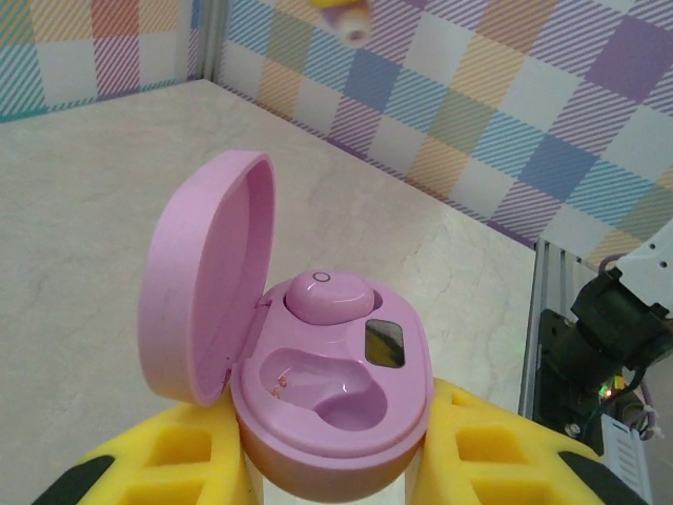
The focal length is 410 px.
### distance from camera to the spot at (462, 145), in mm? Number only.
724

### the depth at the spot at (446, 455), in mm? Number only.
60

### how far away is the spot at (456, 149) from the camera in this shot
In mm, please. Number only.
730

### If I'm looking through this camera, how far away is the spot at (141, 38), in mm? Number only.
690

